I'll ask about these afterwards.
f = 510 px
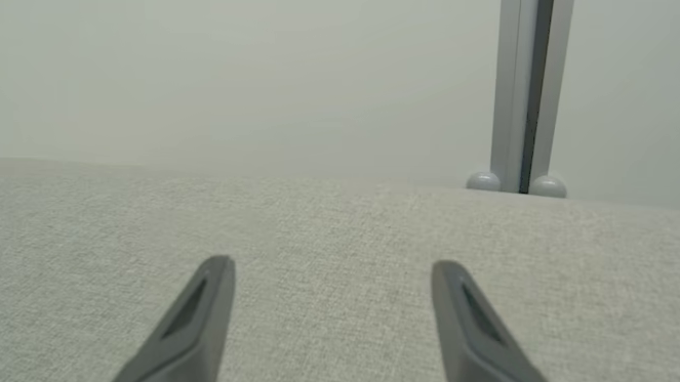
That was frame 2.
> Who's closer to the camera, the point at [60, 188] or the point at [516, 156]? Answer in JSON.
{"estimate": "point at [60, 188]"}
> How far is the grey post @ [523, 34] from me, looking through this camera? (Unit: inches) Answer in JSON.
{"estimate_in": 20.4}
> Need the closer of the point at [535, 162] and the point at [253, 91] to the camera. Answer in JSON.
{"estimate": "point at [535, 162]"}
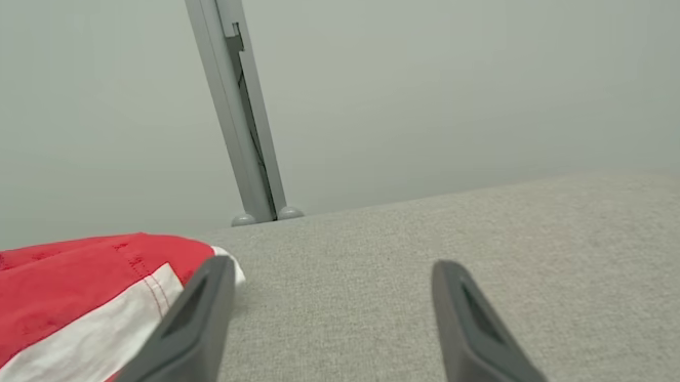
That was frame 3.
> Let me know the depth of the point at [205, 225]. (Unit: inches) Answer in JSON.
{"estimate_in": 29.2}
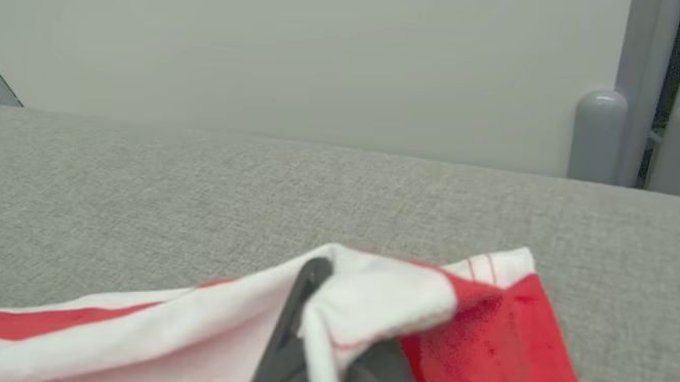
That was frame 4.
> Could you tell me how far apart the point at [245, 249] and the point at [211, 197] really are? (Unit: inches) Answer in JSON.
{"estimate_in": 1.5}
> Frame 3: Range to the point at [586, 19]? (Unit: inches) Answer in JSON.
{"estimate_in": 25.0}
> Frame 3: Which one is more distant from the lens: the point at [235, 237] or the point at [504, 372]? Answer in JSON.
{"estimate": "point at [235, 237]"}
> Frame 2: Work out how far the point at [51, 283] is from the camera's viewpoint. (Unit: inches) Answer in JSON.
{"estimate_in": 9.6}
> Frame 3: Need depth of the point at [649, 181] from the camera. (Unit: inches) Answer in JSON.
{"estimate_in": 16.0}
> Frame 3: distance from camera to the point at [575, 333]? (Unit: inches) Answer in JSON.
{"estimate_in": 9.8}
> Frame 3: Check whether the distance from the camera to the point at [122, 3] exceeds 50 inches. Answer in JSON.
{"estimate": false}
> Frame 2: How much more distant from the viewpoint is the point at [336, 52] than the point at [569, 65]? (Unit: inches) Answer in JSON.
{"estimate_in": 3.4}
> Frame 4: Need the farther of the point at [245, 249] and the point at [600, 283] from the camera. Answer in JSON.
{"estimate": "point at [245, 249]"}
